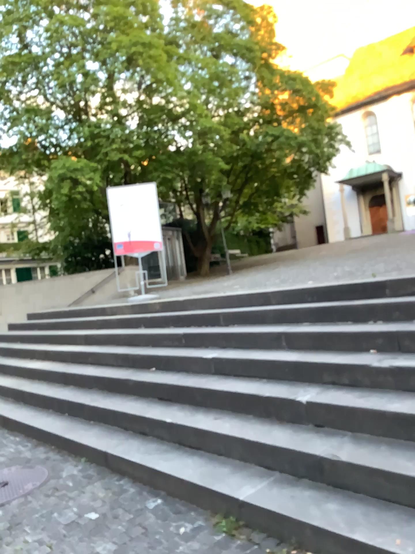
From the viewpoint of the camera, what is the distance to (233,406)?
318cm

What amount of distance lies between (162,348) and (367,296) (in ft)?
7.02

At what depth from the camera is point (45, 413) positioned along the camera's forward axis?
4406mm

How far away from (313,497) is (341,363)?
1.07 meters

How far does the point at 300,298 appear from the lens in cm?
414

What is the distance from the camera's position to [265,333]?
13.1ft

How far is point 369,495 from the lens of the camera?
6.93ft

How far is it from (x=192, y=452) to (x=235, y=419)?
35 centimetres

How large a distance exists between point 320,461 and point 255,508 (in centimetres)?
40

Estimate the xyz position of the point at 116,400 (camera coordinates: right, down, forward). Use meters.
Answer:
(-0.79, 1.13, 4.00)

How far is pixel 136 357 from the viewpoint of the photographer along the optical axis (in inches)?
188

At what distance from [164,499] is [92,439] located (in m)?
1.09

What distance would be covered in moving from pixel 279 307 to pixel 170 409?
4.66ft

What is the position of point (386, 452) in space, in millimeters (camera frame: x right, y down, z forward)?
(870, 873, 2201)

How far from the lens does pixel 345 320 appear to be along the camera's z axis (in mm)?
3535

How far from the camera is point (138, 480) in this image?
9.57ft

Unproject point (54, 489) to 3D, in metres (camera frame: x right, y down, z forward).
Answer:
(-1.01, 1.44, 3.02)

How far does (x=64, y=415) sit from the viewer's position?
4.26 metres
